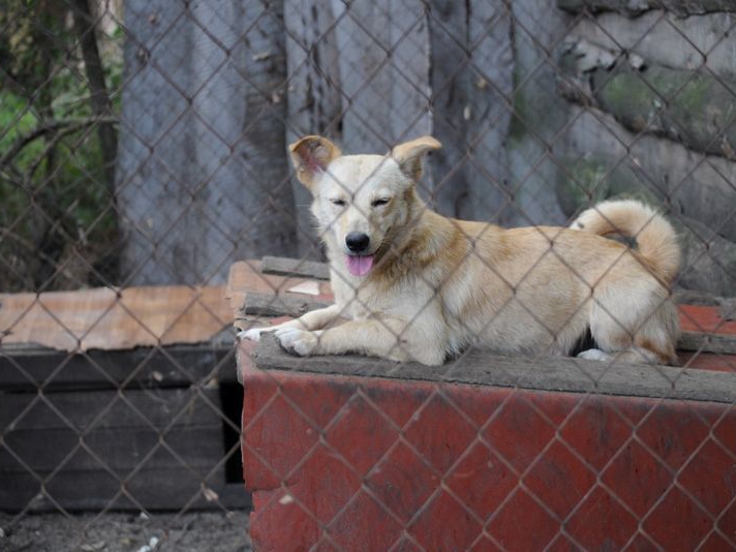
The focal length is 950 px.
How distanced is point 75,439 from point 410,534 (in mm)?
2363

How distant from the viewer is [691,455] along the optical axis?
2954 mm

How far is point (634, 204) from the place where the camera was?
12.4 feet

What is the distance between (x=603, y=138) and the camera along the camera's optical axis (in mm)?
6310

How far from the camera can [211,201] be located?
6.79 metres

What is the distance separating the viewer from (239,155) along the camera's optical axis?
665cm

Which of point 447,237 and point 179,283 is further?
point 179,283

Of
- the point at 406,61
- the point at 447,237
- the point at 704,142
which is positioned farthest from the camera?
the point at 406,61

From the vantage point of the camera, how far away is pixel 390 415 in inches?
116

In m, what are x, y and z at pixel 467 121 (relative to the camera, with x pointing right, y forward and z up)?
(0.72, 6.78, 1.11)

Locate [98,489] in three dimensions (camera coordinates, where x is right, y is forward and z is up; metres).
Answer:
(-1.39, 4.90, -1.10)

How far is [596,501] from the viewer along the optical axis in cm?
300

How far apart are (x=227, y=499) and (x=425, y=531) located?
212cm

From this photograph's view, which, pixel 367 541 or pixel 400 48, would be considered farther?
pixel 400 48

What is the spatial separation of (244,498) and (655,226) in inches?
98.8

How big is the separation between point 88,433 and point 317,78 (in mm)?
2776

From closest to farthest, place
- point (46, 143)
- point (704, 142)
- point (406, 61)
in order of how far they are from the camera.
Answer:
point (704, 142) → point (406, 61) → point (46, 143)

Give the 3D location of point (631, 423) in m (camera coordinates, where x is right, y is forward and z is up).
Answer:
(0.82, 2.94, -0.46)

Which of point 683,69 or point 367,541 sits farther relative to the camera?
point 683,69

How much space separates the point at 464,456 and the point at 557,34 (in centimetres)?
493

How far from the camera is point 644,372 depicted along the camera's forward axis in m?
3.08

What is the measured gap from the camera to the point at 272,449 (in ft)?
9.70

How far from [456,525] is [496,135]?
4.72 m
